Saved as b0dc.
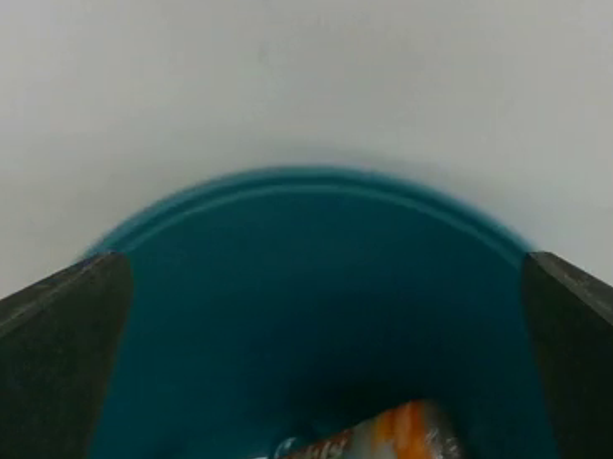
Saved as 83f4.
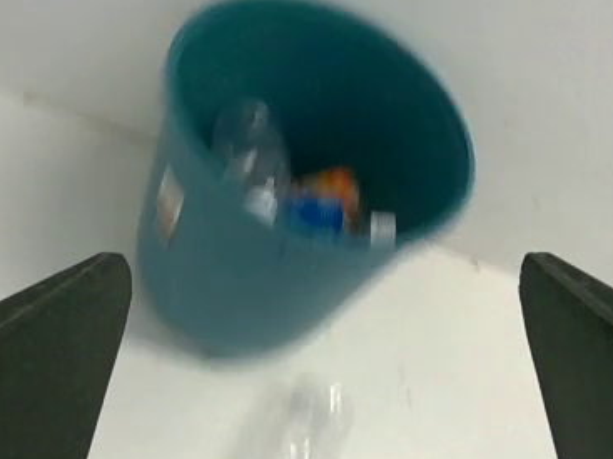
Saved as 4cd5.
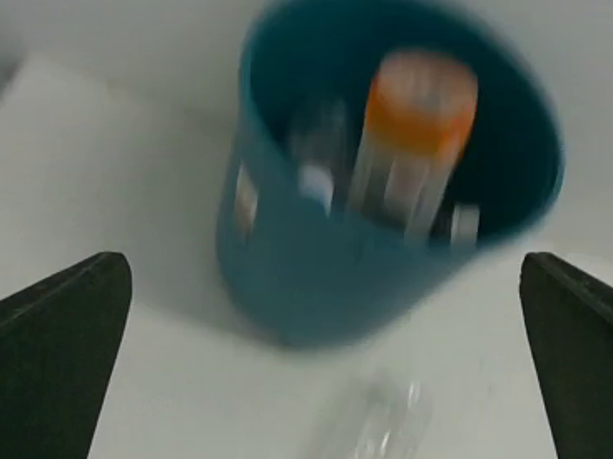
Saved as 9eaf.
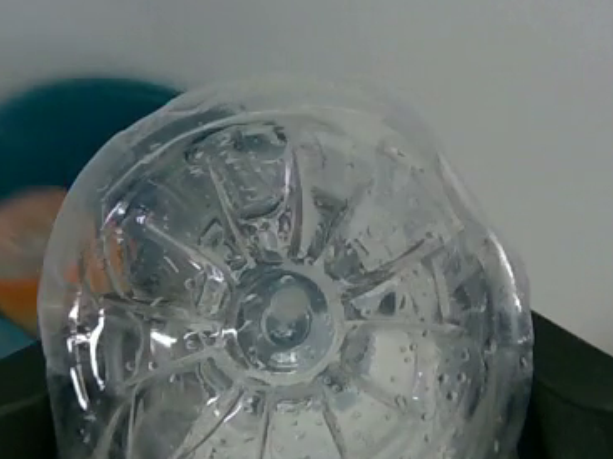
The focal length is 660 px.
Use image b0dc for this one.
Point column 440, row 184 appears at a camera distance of 0.333 m.
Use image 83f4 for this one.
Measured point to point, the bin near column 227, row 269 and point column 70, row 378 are 0.352 m apart.
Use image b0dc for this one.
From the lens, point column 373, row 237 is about 0.328 m away.
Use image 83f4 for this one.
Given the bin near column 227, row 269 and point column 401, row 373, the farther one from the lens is point column 401, row 373.
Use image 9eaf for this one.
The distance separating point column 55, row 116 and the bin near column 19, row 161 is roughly 0.039 m.
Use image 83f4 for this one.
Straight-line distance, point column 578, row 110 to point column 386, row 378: 0.340 m.
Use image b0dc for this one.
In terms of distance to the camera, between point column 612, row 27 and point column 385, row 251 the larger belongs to point column 385, row 251.
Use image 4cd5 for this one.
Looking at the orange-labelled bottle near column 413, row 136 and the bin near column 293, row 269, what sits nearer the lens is the orange-labelled bottle.
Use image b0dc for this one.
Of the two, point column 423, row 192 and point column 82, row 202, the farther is point column 82, row 202.
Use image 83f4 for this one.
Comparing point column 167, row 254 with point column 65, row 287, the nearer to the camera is point column 65, row 287.
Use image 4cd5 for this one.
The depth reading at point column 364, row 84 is 0.579 m.
